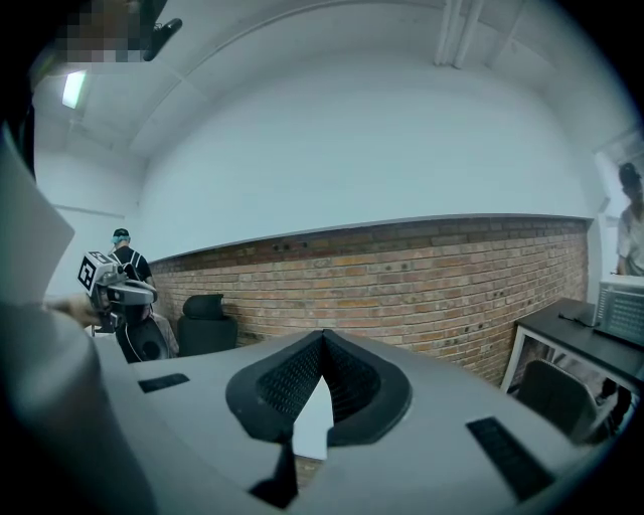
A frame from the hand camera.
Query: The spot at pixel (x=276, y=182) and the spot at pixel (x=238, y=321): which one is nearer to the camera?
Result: the spot at pixel (x=276, y=182)
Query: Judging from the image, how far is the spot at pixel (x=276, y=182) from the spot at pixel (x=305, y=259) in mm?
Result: roughly 460 millimeters
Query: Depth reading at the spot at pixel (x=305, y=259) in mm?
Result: roughly 878 millimeters
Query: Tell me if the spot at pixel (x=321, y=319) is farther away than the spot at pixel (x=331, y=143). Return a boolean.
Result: true
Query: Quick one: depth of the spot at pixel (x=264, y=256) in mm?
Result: roughly 942 millimeters
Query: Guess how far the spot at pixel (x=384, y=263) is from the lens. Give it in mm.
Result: roughly 776 millimeters
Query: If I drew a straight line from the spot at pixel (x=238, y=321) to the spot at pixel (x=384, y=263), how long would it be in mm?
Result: roughly 1066 millimeters
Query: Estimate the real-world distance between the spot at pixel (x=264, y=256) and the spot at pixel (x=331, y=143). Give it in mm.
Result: roughly 776 millimeters
